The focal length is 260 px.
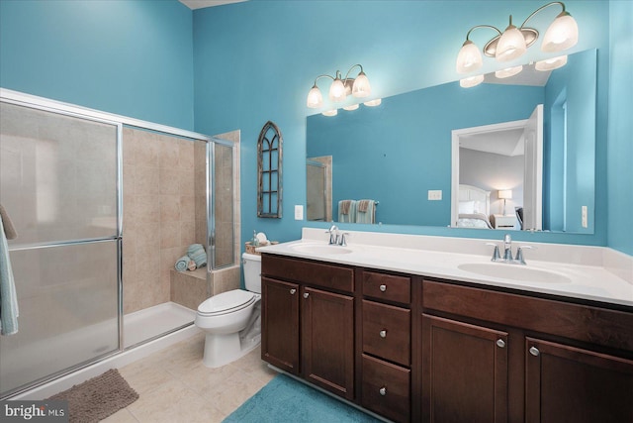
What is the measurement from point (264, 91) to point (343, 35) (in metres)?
0.88

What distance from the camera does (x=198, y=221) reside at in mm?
3150

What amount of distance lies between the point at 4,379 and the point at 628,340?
123 inches

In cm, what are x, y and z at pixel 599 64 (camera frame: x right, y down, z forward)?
(138, -71, 125)

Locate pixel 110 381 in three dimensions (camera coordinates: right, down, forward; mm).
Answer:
(-1395, 1151, 1736)

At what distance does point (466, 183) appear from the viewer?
1.59 meters

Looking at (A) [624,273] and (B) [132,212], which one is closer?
(A) [624,273]

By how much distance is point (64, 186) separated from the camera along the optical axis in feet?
6.20

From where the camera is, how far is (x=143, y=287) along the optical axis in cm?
270

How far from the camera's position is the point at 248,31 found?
2557 millimetres

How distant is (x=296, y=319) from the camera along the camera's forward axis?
1.62m

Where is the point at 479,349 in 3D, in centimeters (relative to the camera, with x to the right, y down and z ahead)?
(68, 57, 107)

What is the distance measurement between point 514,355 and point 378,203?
1.13 metres

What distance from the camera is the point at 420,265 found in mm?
1287

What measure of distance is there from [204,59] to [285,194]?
6.34 feet

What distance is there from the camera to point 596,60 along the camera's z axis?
1253 mm

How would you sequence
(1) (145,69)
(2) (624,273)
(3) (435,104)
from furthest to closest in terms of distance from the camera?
(1) (145,69) > (3) (435,104) > (2) (624,273)

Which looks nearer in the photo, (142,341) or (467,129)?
(467,129)

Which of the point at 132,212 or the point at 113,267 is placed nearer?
the point at 113,267

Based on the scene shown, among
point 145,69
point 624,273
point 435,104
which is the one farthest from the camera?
point 145,69

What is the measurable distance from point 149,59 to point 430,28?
104 inches

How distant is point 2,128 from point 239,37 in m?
2.01

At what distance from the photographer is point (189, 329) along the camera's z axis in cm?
240
